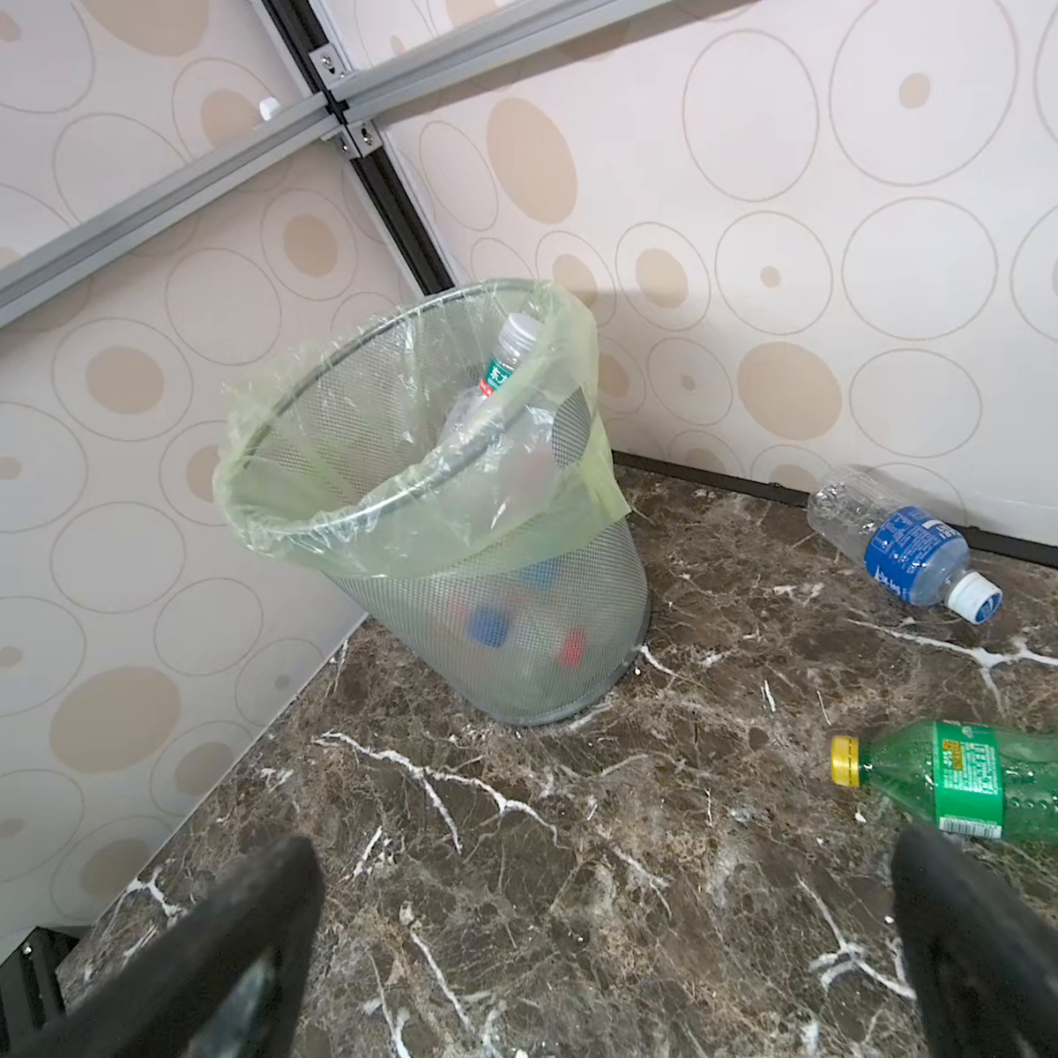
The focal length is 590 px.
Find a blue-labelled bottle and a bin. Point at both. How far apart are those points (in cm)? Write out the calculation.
Blue-labelled bottle: pixel (909, 548), depth: about 45.3 cm
Bin: pixel (468, 531), depth: about 33.8 cm
Gap in the image plane: about 31.0 cm
Depth gap = 45.3 - 33.8 = 11.5 cm
Straight-line distance = sqrt(gap in the image plane^2 + depth gap^2) = sqrt(31.0^2 + 11.5^2) = 33.1 cm
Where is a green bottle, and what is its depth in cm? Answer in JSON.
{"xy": [991, 784], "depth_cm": 33.9}
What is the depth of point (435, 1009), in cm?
41.6
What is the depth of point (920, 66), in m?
0.346
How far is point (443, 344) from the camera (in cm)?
52.9
